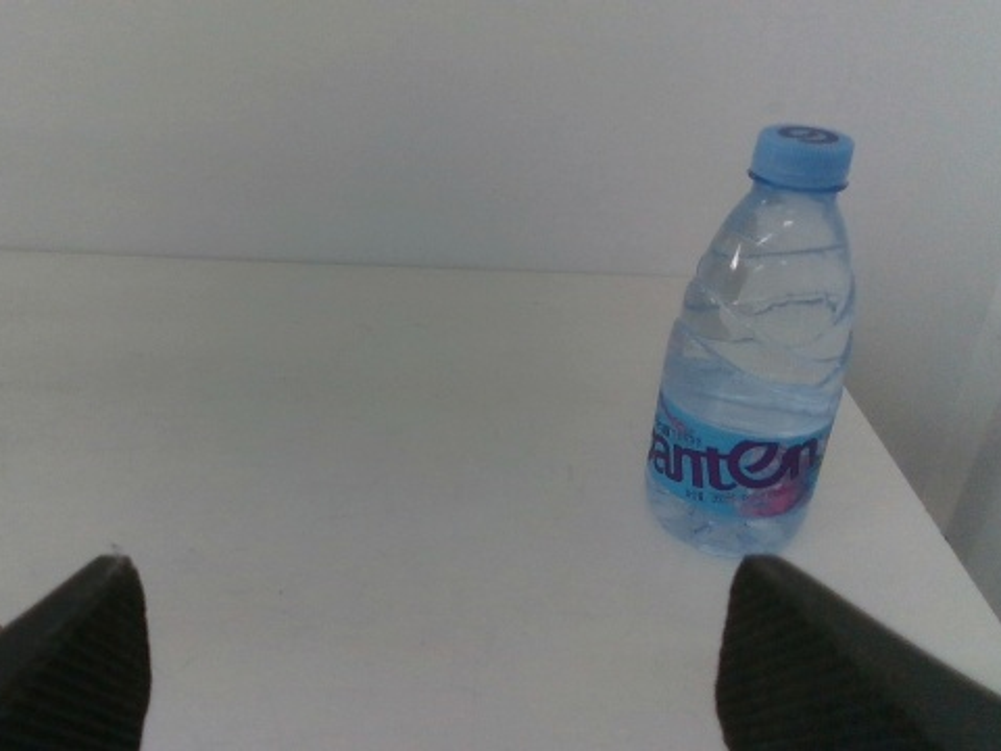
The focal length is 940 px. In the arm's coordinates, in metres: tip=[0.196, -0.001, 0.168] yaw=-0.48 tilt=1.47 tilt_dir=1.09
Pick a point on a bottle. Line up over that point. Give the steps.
Bottle: at (758, 341)
Spot straight below the gripper: below the picture
Offset right in the picture ≈ 0.130 m
Offset up in the picture ≈ 0.224 m
Picture right, in the arm's axes = (cos(yaw), sin(yaw)) = (cos(-0.48), sin(-0.48)) = (0.887, -0.462)
Picture up, in the arm's axes = (-sin(yaw), cos(yaw)) = (0.462, 0.887)
Move = offset right × picture right + offset up × picture up = 0.130 × (0.887, -0.462) + 0.224 × (0.462, 0.887) = (0.219, 0.139) m
New position = tip + move = (0.196, -0.001) + (0.219, 0.139) = (0.415, 0.138) m
Length of the move = √(0.219² + 0.139²) = 0.259 m
Lined up before moving (within 0.02 m)? 0.259 ≥ 0.02, so no
